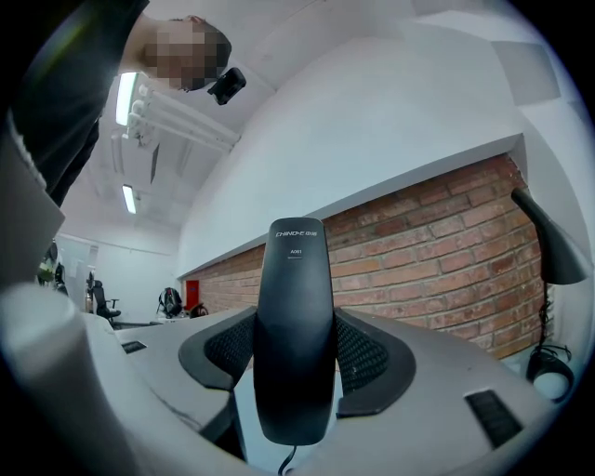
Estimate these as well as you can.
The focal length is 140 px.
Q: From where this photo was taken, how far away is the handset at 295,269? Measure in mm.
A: 106 millimetres
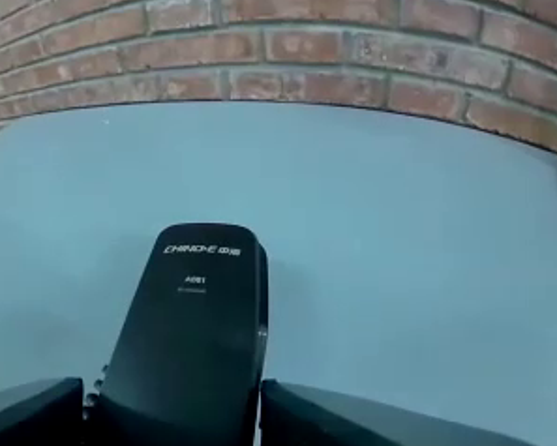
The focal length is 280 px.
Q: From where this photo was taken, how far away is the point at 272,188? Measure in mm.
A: 269 millimetres
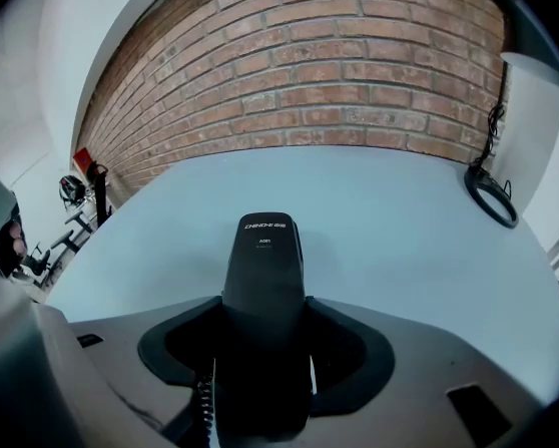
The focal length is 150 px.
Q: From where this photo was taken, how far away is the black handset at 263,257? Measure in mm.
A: 106 millimetres
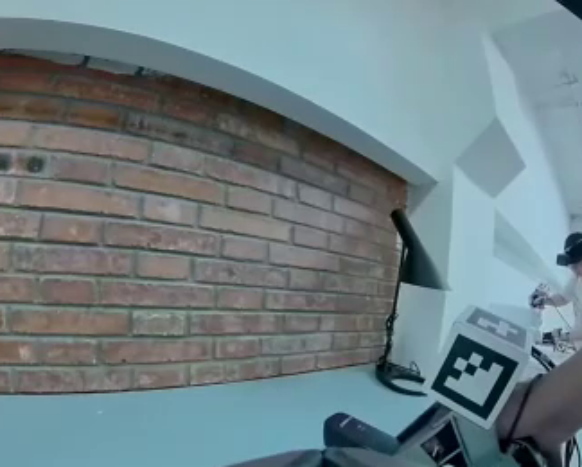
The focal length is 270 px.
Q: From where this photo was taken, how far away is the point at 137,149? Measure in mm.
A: 546 millimetres
